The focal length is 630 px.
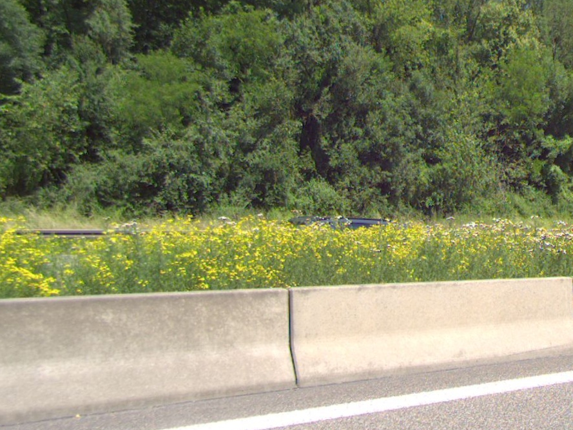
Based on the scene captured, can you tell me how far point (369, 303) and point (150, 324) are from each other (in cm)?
197

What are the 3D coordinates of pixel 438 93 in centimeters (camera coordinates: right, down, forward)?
(997, -766, 4069)

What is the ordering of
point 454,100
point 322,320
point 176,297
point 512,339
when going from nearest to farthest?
point 176,297
point 322,320
point 512,339
point 454,100

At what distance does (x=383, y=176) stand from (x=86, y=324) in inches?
1268

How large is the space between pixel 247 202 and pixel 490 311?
88.8ft

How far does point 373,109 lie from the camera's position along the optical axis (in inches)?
1446

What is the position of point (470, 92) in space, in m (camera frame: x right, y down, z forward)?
(11.88, -7.66, 39.81)

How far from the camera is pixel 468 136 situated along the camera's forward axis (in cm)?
3741

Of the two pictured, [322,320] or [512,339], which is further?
[512,339]

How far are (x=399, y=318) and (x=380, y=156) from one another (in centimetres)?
3136

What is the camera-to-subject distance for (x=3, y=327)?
500cm

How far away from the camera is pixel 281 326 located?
5710 mm

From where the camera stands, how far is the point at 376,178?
3688 centimetres

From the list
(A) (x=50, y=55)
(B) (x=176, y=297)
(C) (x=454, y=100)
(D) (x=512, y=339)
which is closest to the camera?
(B) (x=176, y=297)

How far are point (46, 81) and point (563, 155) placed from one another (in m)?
33.0

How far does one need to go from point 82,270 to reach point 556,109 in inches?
1768

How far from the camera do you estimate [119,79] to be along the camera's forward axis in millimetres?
35416

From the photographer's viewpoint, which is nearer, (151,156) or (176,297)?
(176,297)

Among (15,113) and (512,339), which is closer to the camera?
(512,339)

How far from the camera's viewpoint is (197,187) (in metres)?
33.4

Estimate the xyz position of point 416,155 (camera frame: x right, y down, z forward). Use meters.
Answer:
(7.67, -3.38, 36.86)

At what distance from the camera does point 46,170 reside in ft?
107

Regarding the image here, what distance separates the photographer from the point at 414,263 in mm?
6853
